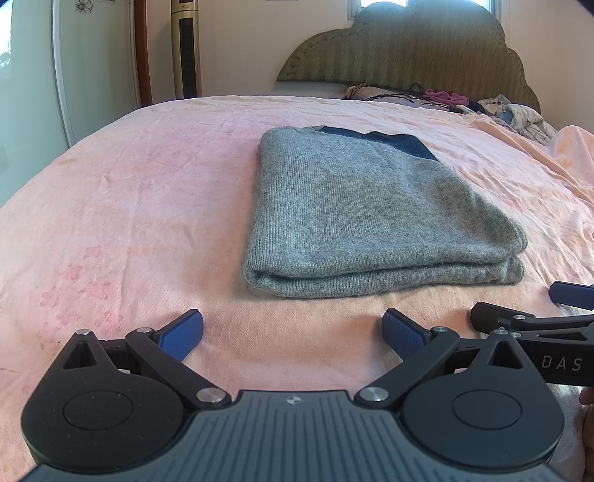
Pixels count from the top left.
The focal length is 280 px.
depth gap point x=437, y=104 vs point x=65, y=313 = 958 mm
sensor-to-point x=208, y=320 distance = 141 mm
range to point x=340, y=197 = 191 mm
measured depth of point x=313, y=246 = 161 mm
